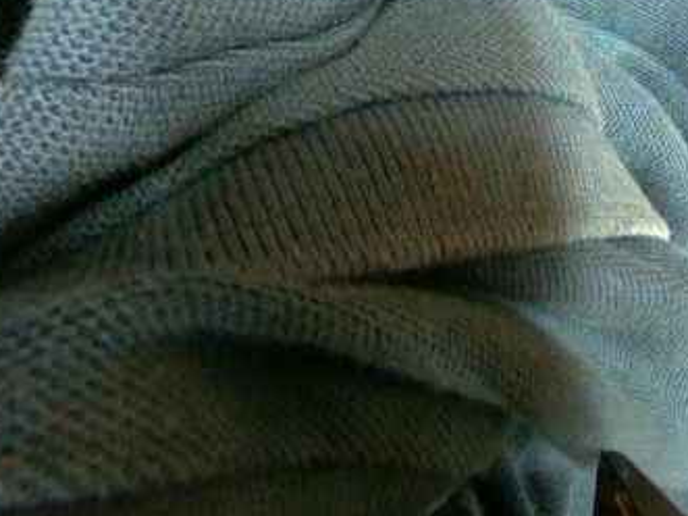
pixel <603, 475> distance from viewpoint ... 83mm
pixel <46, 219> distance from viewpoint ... 83mm
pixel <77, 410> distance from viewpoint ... 70mm
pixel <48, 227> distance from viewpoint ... 84mm
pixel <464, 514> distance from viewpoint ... 99mm
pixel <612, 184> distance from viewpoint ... 100mm
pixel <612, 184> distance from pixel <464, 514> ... 55mm
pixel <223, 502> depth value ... 76mm
